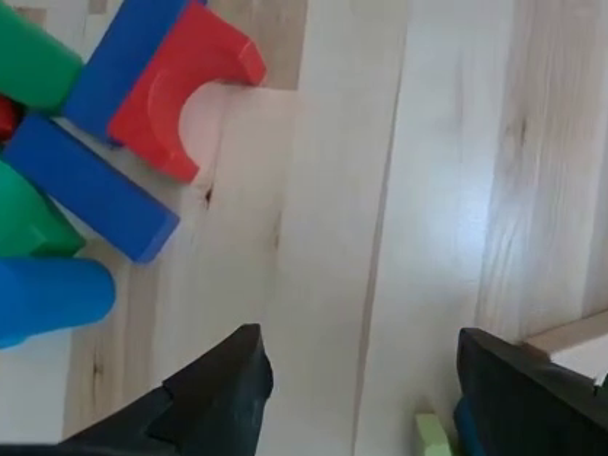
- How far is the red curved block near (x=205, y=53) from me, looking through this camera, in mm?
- 181 millimeters
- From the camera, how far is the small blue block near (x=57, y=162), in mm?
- 196 millimeters
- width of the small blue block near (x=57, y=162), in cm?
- 2.5 centimeters
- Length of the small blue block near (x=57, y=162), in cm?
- 7.7 centimeters
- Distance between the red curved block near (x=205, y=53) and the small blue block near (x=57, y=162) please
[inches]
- 3.1 inches
